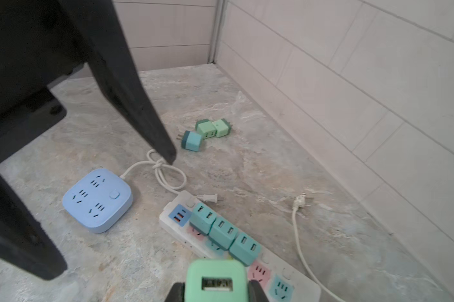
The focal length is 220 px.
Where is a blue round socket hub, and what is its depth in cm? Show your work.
Pixel: (98, 200)
Opposite edges: (80, 180), (118, 219)
Size in pixels = √((118 − 80)² + (219 − 180)²) = 54 px
True size ≈ 10.2 cm
Depth = focal length × true size / size in pixels = 220 × 10.2 / 54 = 41.6 cm
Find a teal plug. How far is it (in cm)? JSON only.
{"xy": [192, 138], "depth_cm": 55.4}
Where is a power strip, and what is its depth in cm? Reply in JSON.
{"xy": [293, 294], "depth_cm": 36.9}
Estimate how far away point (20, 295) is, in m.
0.316
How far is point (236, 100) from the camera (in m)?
0.767
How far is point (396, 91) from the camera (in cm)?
44.1
